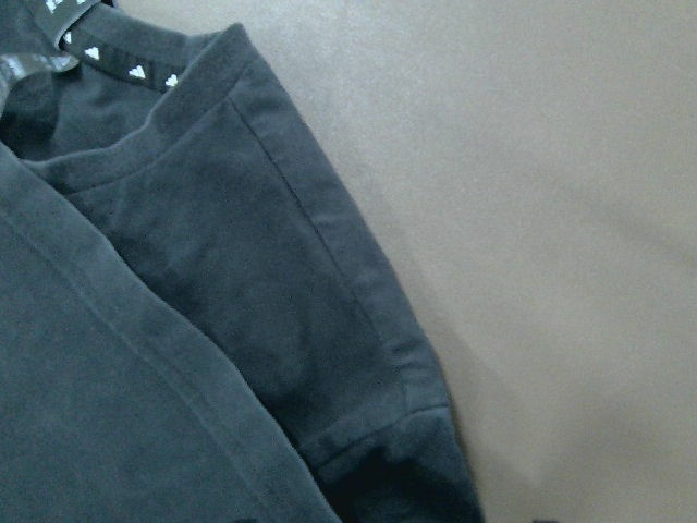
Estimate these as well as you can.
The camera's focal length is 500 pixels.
Q: Please tell me the depth of the spot at 86,247 as seen from the camera. Tell me briefly.
A: Roughly 7.5 inches.
Q: Please tell me the depth of the spot at 467,144 as seen from the camera. Tell me briefly.
A: Roughly 6.4 inches.
Q: Please tell me the depth of the spot at 633,475 as seen from the camera. Tell me briefly.
A: Roughly 5.5 inches.
Q: Please tell me the depth of the spot at 180,58 as seen from the camera. Tell me briefly.
A: Roughly 7.5 inches.
Q: Please tell me the depth of the spot at 622,68 as seen from the camera. Tell me briefly.
A: Roughly 6.1 inches.
Q: Please tell me the depth of the spot at 334,308 as seen from the camera. Tell me briefly.
A: Roughly 6.5 inches.
Q: Estimate how far from the lens the spot at 540,17 is. Answer in a sentence.
A: It's 6.4 inches away.
